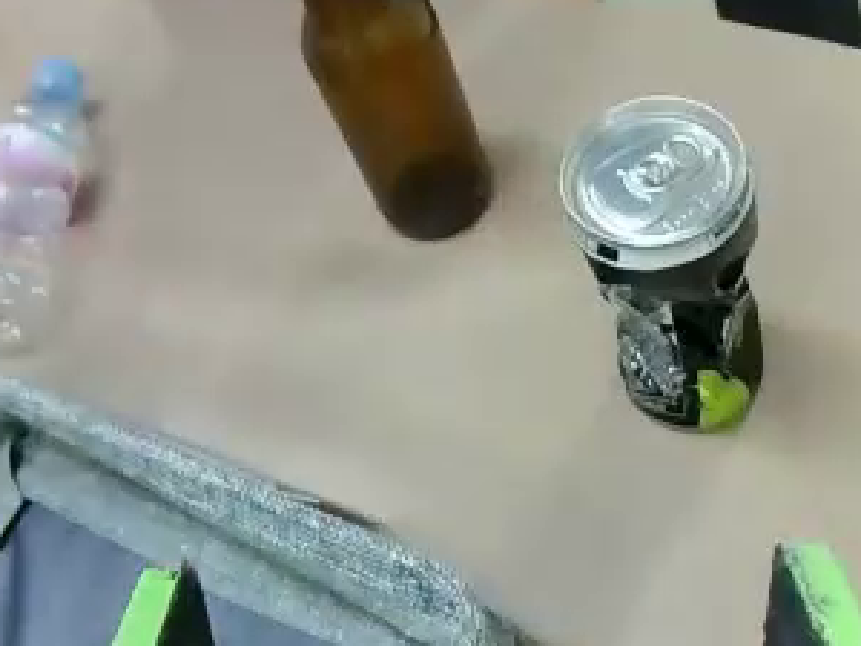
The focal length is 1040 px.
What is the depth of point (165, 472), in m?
0.340
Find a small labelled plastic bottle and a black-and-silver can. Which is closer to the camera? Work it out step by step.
Small labelled plastic bottle: at (38, 153), depth: about 49.6 cm
Black-and-silver can: at (658, 185), depth: about 28.8 cm
Comparison: 28.8 < 49.6
Answer: black-and-silver can
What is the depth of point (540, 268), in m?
0.440
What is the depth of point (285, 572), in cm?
36.7
